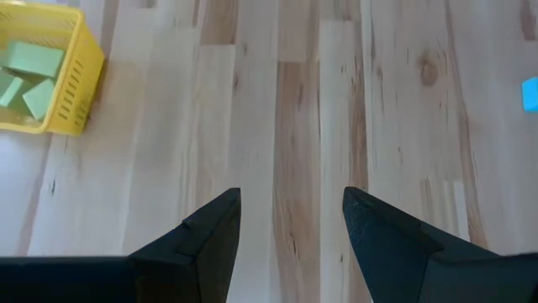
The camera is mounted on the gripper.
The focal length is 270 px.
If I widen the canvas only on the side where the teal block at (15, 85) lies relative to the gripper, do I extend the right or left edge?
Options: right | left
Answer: left
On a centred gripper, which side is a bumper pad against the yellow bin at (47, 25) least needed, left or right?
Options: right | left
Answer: right
